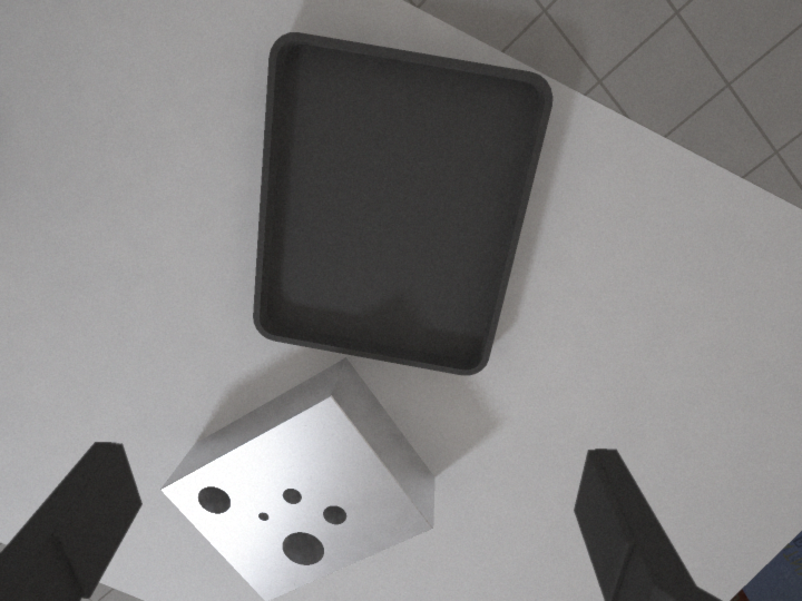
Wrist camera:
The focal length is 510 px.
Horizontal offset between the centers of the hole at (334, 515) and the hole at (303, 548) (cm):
3
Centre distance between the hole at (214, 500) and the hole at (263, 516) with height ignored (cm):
3
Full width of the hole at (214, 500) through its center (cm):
2
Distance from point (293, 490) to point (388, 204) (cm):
16
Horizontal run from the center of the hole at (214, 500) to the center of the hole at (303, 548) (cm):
5
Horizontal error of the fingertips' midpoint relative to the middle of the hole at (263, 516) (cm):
15
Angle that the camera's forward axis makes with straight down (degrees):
21
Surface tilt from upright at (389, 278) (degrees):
90
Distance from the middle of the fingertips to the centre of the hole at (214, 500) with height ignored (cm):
15
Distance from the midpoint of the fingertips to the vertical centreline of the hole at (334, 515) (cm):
13
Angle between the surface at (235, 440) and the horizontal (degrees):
90
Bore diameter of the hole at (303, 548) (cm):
2
